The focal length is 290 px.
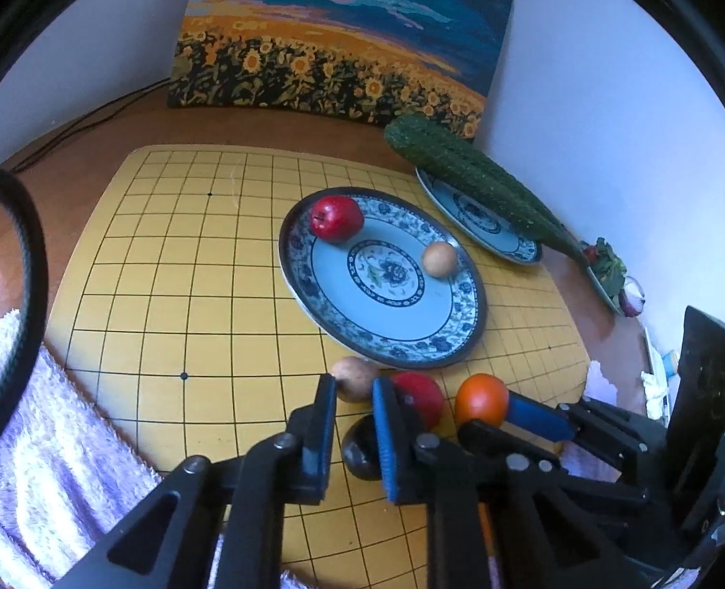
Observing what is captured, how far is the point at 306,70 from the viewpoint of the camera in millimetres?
295

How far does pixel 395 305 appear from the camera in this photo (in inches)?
7.12

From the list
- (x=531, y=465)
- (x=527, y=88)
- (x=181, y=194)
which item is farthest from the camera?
(x=527, y=88)

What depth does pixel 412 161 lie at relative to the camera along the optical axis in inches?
10.61

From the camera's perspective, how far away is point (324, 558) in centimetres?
8.8

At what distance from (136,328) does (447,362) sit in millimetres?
167

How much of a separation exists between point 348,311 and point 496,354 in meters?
0.117

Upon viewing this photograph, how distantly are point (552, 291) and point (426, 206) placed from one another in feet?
0.596

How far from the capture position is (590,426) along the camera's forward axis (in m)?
0.117

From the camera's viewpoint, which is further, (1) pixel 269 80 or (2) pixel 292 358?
(1) pixel 269 80

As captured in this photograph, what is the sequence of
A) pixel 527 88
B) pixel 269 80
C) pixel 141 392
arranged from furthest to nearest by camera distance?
pixel 527 88 → pixel 269 80 → pixel 141 392

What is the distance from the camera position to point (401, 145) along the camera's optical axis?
0.257 metres

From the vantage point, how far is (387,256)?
0.671ft

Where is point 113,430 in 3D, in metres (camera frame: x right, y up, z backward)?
(-0.103, -0.055, -0.078)

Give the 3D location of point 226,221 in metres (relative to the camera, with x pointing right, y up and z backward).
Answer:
(-0.089, 0.049, -0.175)

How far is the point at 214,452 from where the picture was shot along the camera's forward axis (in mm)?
101

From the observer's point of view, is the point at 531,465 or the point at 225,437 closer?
the point at 531,465

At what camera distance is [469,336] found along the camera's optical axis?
0.585ft

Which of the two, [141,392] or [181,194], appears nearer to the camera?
[141,392]

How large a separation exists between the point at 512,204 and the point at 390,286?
0.616ft

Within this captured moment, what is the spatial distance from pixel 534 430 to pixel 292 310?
0.515 ft

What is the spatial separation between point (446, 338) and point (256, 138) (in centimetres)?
25.8

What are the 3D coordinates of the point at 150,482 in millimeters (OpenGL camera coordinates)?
(-83, -73, -75)
